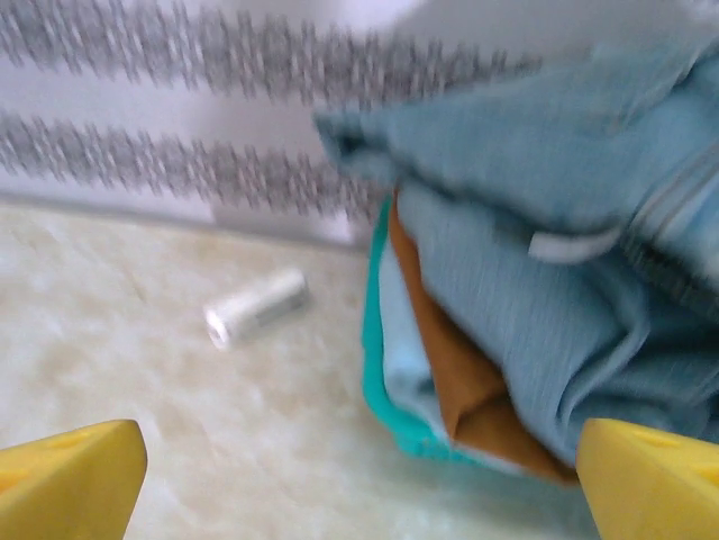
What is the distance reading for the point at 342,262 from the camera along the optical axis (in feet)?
1.727

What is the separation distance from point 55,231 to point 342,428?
1.342ft

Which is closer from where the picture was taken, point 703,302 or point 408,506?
point 703,302

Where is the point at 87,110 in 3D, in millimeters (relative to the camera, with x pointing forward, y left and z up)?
(471, 294, 176)

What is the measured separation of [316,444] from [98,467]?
0.302 meters

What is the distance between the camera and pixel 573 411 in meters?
0.216

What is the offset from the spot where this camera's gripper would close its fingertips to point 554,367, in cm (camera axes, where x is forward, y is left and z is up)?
(11.1, -9.0, -0.8)

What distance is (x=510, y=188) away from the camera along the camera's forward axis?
22.2 cm

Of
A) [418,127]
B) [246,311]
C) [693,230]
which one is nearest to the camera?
[693,230]

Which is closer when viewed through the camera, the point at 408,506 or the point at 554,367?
the point at 554,367

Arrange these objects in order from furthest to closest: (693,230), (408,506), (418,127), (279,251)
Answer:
(279,251), (408,506), (418,127), (693,230)

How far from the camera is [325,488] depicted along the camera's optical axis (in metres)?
0.337

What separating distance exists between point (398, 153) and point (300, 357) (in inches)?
8.68

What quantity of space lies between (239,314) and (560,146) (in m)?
0.299

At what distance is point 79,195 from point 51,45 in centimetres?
17.6

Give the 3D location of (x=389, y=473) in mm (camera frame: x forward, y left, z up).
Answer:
(351, -24, -158)

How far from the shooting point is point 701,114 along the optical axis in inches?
8.24

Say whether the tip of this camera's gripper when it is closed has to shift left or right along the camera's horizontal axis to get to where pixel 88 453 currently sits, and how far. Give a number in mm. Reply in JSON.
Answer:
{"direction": "left", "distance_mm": 48}

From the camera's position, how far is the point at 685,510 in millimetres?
65

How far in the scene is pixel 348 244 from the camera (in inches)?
21.64

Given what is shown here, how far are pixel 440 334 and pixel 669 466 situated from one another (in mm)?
192

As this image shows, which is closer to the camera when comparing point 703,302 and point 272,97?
point 703,302

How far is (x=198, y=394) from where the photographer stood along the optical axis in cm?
38.3

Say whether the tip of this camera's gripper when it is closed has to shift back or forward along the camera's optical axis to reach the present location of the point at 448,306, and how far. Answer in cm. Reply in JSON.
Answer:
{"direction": "forward", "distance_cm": 14.4}

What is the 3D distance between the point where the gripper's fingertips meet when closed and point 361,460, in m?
0.287

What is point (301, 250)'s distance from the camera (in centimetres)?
53.4

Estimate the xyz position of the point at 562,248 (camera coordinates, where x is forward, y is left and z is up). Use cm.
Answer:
(21.1, -9.7, 1.3)
